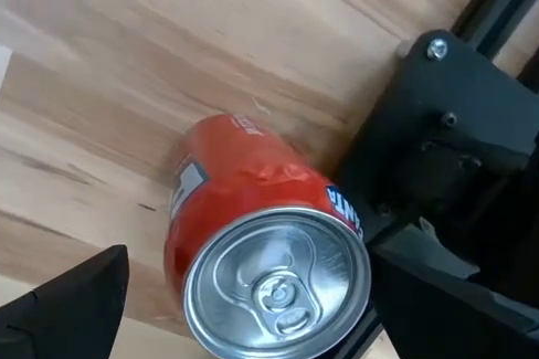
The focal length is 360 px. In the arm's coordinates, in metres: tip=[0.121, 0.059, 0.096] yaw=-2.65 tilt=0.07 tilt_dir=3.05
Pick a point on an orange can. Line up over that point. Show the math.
Orange can: pixel (264, 260)
Going straight down, the gripper lands at: (256, 259)
Error right in the image: about 0.002 m
Error up in the image: about 0.004 m
Image right, in the arm's axes = (cos(yaw), sin(yaw)) = (cos(-2.65), sin(-2.65)) = (-0.882, -0.472)
Image up, in the arm's axes = (-sin(yaw), cos(yaw)) = (0.472, -0.882)
Move = error right * image right + error up * image up = 0.002 * (-0.882, -0.472) + 0.004 * (0.472, -0.882) = (0.000, -0.004) m
Goal = tip + move = (0.121, 0.059) + (0.000, -0.004) = (0.121, 0.055) m
Distance to move = sqrt(0.000^2 + (-0.004)^2) = 0.004 m
Already lined up (within 0.02 m)? 0.004 < 0.02, so yes
